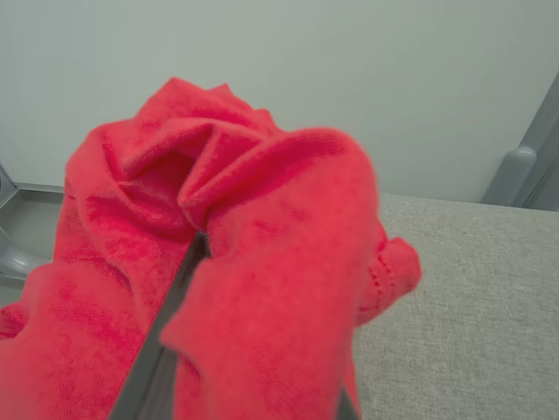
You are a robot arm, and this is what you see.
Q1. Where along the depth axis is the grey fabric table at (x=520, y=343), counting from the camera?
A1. Close to 19.8 cm.

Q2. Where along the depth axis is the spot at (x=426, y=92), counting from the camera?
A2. Close to 50.5 cm.

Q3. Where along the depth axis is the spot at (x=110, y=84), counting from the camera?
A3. Close to 54.0 cm.

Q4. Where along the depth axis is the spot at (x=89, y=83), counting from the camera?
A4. Close to 54.2 cm.

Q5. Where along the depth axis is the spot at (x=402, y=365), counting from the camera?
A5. Close to 18.7 cm.

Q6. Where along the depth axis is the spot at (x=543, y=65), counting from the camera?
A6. Close to 46.8 cm.

